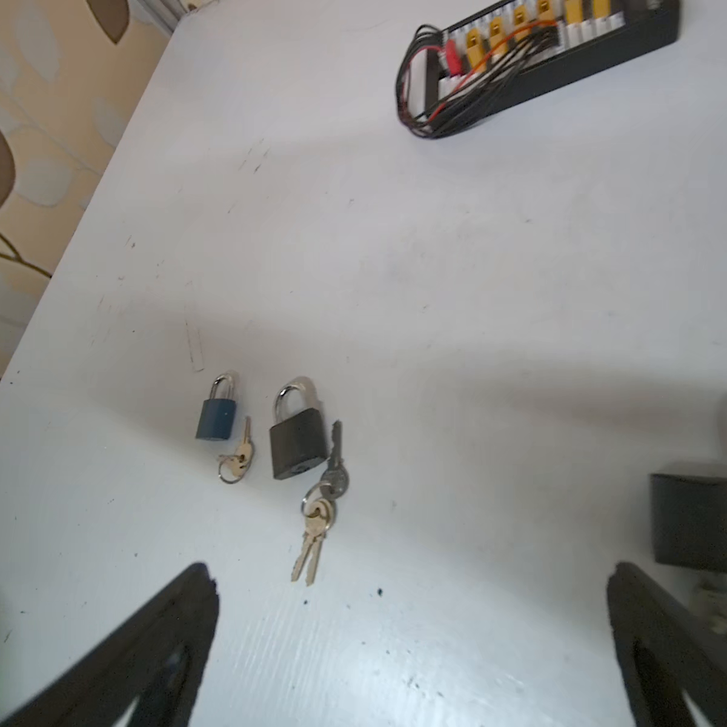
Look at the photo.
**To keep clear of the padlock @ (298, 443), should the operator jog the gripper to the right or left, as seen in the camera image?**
Right.

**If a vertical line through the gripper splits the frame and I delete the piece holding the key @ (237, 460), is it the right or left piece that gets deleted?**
Left.

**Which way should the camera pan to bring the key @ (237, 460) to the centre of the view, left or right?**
Left.

